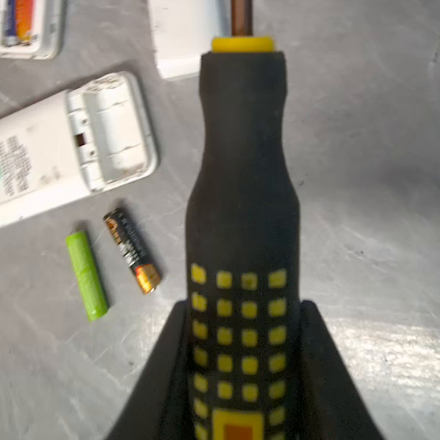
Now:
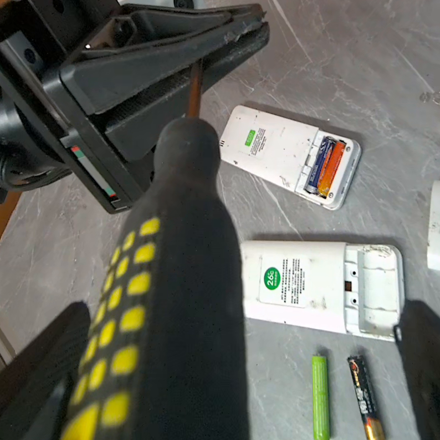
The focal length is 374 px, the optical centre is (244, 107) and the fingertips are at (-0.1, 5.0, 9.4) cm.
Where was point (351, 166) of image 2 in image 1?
out of view
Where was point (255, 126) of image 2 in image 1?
out of view
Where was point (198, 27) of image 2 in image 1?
out of view
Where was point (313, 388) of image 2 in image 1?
[75, 269]
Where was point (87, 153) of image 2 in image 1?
out of view
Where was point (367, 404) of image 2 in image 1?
[133, 254]
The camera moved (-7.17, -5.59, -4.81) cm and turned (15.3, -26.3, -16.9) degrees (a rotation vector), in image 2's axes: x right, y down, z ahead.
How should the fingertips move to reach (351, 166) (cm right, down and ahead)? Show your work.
Match in image 1: out of view, so can't triangulate
Depth by eye ~ 29.2 cm
Right of the camera ~ 8.4 cm
Down from the camera ~ 4.3 cm
Offset = (right, down, depth) - fingertips = (8.4, 4.3, 29.2) - (-0.1, 5.0, 9.4) = (8.5, -0.7, 19.8) cm
If I closed now, would that point be between the fingertips? no
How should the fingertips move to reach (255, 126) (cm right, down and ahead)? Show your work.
Match in image 1: out of view, so can't triangulate
Depth by eye ~ 35.3 cm
Right of the camera = (x - centre x) * depth / focal length = (255 - 244) * 35.3 / 374 = 1.0 cm
Down from the camera = (y - centre y) * depth / focal length = (126 - 107) * 35.3 / 374 = 1.8 cm
Offset = (right, down, depth) - fingertips = (1.0, 1.8, 35.3) - (-0.1, 5.0, 9.4) = (1.1, -3.2, 25.9) cm
If I closed now, would that point be between the fingertips? no
